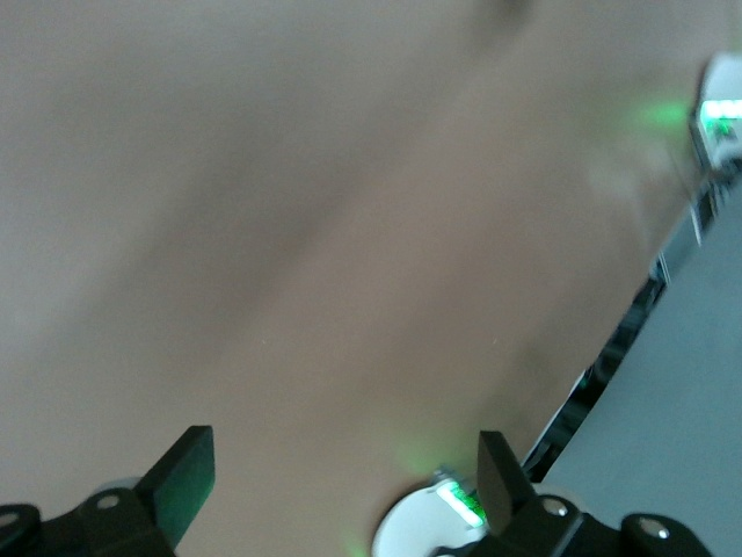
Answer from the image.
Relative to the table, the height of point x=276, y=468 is 0.0 cm.
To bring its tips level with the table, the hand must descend 32.7 cm.
